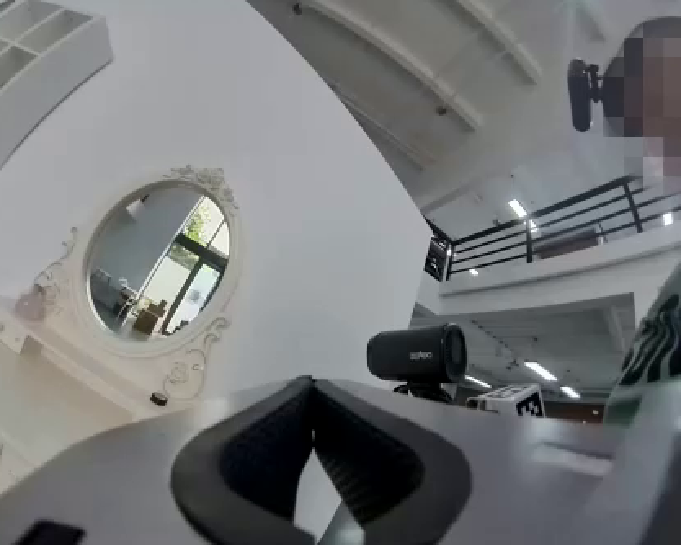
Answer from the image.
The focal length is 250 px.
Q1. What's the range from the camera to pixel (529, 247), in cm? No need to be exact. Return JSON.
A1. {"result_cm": 273}

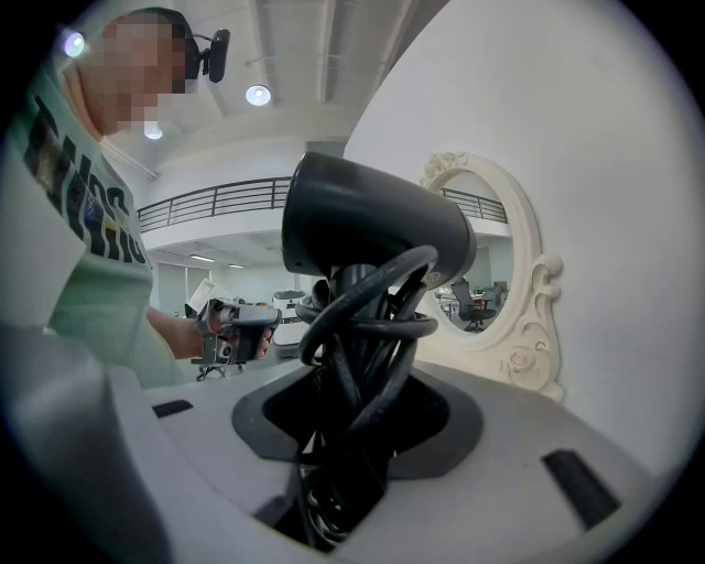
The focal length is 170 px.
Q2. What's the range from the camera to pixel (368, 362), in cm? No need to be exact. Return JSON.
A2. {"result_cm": 8}

